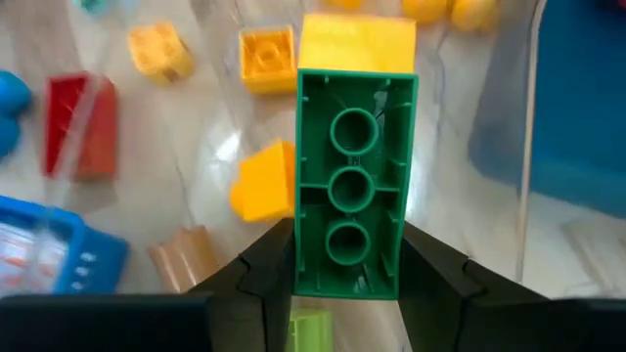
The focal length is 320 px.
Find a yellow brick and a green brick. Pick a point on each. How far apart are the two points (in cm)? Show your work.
Yellow brick: pixel (159, 52), depth ≈ 20.3 cm
Green brick: pixel (355, 259), depth ≈ 9.1 cm
Offset across the image ≈ 15.3 cm
Depth offset = 20.3 − 9.1 = 11.2 cm
Distance = √(offset across the image² + depth offset²) = √(15.3² + 11.2²) = 19.0 cm
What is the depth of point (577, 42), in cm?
20.4
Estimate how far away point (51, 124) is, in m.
0.196
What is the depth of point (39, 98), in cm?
22.6
